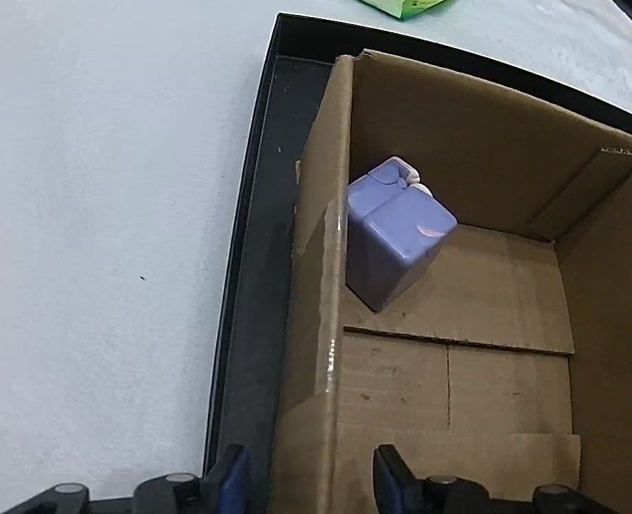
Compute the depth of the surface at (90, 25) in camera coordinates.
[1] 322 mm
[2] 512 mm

1

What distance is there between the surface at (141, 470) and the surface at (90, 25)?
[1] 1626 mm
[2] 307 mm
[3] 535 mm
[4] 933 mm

2

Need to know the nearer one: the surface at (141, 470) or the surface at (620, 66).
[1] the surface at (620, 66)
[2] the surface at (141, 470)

2

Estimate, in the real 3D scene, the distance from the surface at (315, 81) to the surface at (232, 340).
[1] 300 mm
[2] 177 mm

2

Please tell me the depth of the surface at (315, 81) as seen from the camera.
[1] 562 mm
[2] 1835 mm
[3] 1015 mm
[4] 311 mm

4

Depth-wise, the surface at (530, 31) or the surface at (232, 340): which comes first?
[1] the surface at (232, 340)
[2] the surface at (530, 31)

1

